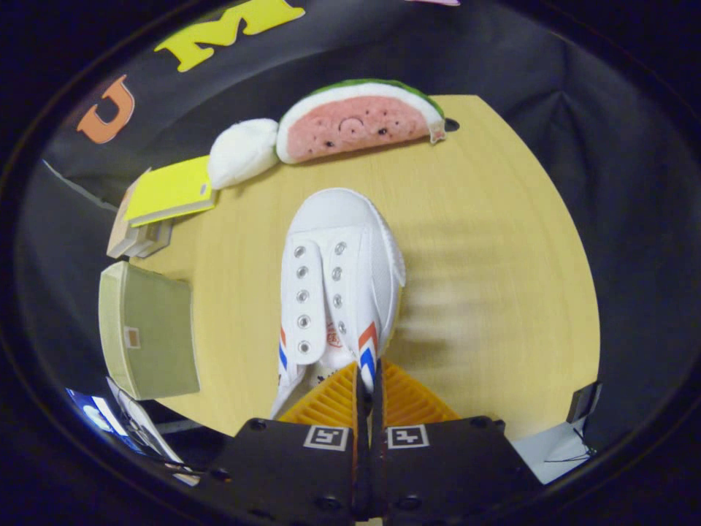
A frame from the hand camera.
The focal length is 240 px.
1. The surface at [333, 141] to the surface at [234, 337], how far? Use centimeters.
39.4 cm
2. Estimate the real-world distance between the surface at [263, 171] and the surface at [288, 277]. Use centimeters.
40.5 cm
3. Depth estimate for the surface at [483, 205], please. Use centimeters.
30.2 cm
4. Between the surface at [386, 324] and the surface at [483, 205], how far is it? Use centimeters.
28.2 cm
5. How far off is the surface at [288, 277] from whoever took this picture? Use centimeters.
14.9 cm
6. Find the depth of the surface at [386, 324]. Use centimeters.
13.4 cm
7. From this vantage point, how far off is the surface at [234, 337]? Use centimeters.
33.7 cm
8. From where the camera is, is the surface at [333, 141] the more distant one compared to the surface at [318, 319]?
yes
